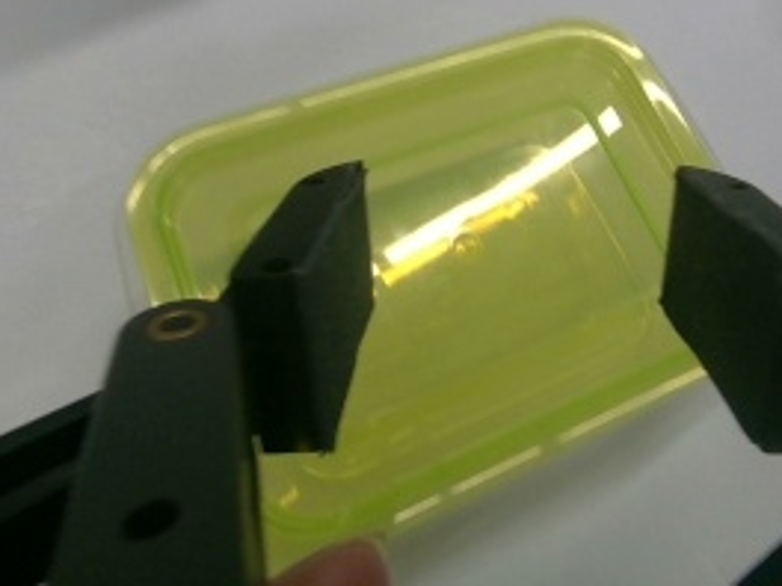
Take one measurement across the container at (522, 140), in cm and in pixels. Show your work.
Physical size ≈ 13.9 cm
Opposite edges: (360, 80), (538, 461)
Size in pixels = √((538 - 360)² + (461 - 80)²) = 421 px
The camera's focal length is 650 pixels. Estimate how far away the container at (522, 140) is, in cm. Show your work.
Depth = focal length × physical size / size in pixels = 650 × 13.9 / 421 = 21.5 cm
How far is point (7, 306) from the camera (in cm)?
18.8
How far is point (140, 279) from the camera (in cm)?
19.6
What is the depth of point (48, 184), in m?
0.202
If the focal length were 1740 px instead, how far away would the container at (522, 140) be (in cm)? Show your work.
Depth = focal length × physical size / size in pixels = 1740 × 13.9 / 421 = 57.4 cm
